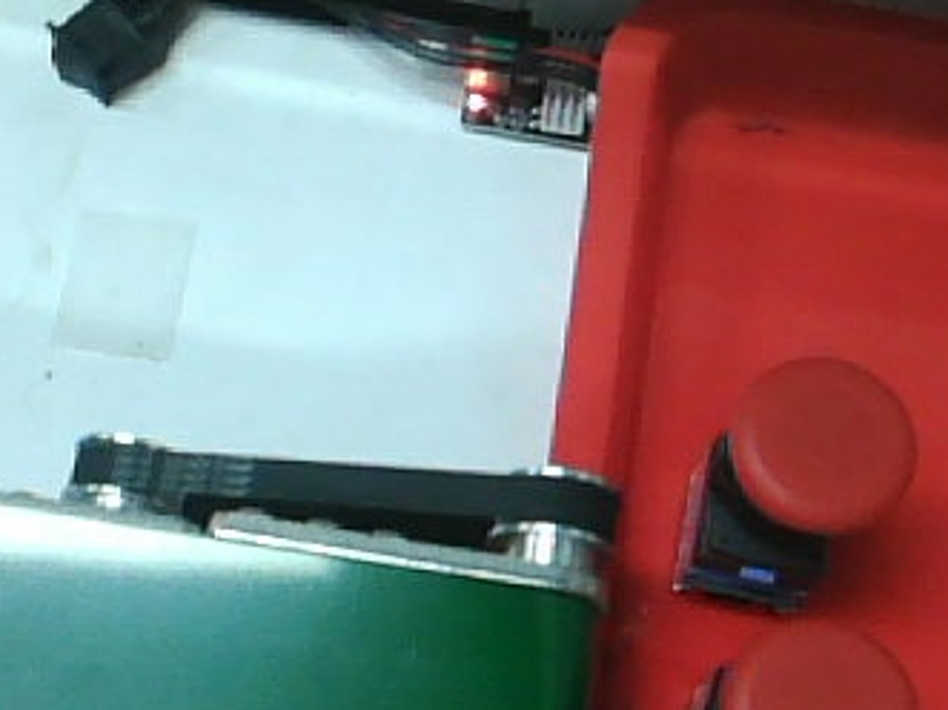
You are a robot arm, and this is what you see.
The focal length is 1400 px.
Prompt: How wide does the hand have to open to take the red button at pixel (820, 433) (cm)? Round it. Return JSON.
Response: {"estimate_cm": 4}

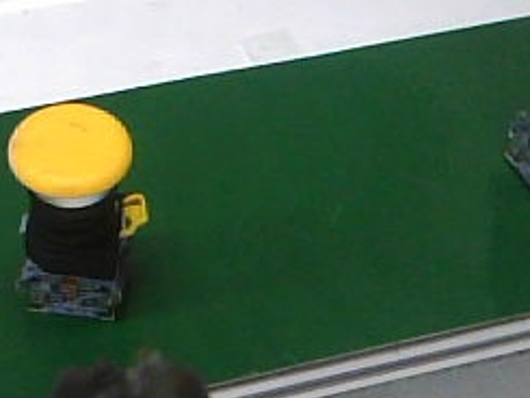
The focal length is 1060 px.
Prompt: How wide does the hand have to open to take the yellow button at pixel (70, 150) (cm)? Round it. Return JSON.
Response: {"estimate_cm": 4}

